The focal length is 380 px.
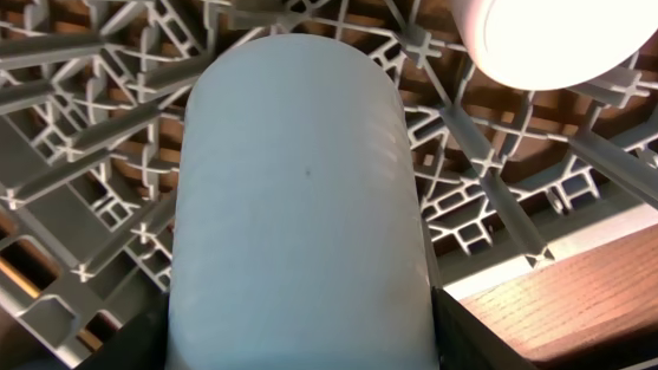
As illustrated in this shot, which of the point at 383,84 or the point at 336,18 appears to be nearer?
the point at 383,84

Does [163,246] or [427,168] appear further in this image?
[163,246]

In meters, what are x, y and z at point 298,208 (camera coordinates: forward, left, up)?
(0.079, 0.006, -0.005)

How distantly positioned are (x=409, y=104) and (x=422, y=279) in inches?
6.22

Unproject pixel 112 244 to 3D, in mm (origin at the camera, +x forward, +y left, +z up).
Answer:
(238, 139, -38)

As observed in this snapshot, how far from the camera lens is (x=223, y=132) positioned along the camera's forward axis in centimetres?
9.0

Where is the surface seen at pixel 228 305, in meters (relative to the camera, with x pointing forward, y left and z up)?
(0.072, 0.019, -0.023)

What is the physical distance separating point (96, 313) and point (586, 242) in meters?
0.320

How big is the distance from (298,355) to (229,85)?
0.066 metres

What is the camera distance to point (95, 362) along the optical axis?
0.061 m

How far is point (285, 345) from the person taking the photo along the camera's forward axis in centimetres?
6.7

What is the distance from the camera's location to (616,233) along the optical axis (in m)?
0.235

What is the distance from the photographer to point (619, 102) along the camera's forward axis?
0.145 m

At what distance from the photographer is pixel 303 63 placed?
9.7cm

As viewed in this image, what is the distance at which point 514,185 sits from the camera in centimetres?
24.7

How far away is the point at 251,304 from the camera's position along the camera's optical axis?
71 millimetres

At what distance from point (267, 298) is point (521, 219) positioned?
165mm

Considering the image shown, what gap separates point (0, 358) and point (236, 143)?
1.612 ft

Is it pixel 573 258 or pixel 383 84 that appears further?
pixel 573 258

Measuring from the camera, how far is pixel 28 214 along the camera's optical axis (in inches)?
9.59

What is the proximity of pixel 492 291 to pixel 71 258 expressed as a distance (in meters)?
0.307

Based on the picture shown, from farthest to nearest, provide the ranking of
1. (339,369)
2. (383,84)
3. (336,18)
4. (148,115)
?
(148,115) → (336,18) → (383,84) → (339,369)

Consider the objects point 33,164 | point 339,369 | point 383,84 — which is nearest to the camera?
point 339,369
